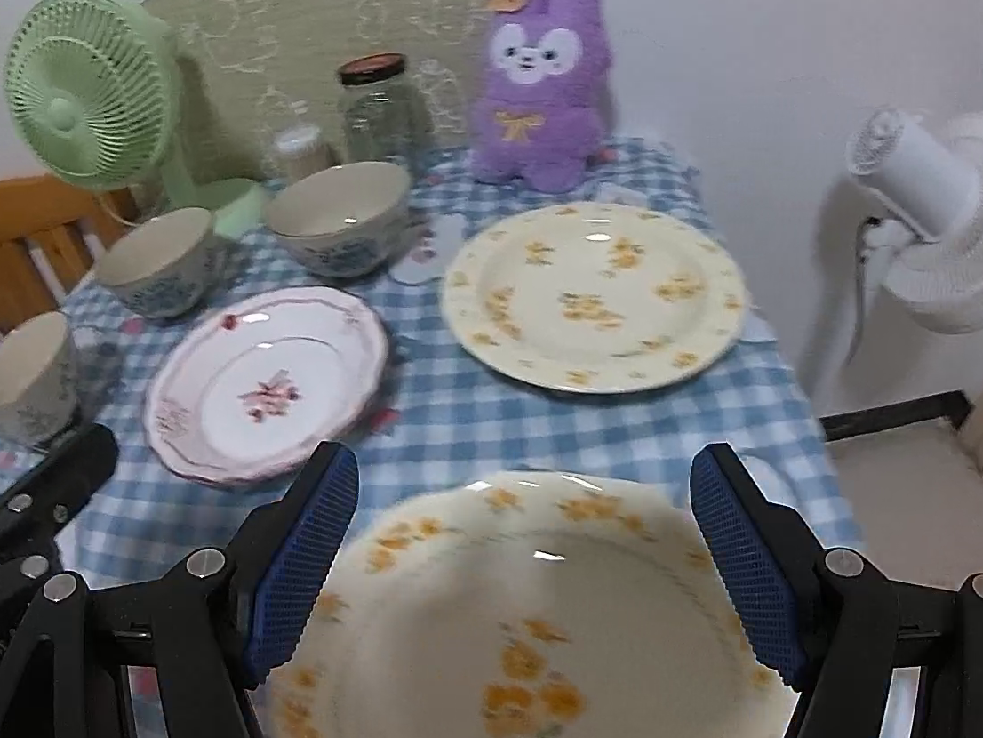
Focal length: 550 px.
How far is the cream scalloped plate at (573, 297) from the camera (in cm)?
36.8
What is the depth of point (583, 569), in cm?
23.1
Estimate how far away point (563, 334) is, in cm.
37.0
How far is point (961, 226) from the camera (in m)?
0.467
